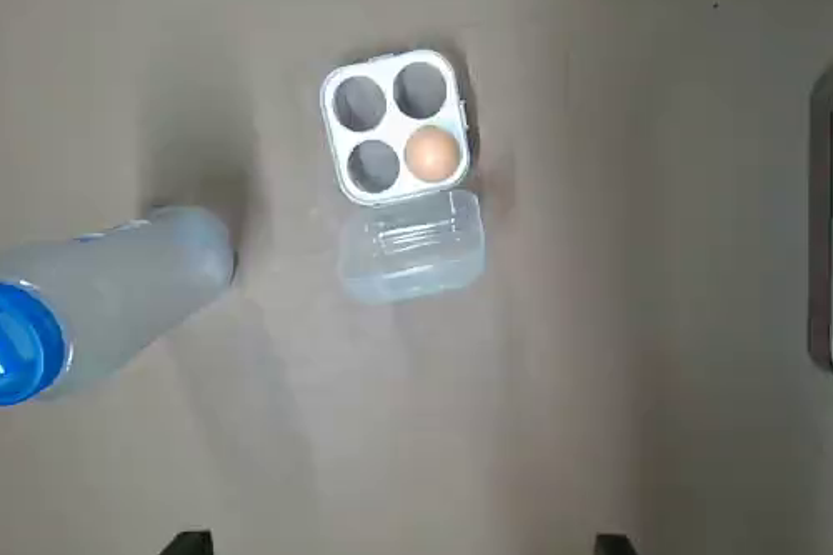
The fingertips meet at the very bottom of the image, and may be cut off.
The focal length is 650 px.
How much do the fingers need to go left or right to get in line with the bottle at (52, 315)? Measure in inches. 7.7 inches left
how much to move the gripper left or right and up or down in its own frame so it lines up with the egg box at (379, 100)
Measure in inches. 1.8 inches left, then 7.3 inches up
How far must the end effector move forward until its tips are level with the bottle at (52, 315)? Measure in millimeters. 177 millimeters
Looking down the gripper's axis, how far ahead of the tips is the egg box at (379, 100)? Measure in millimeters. 366 millimeters
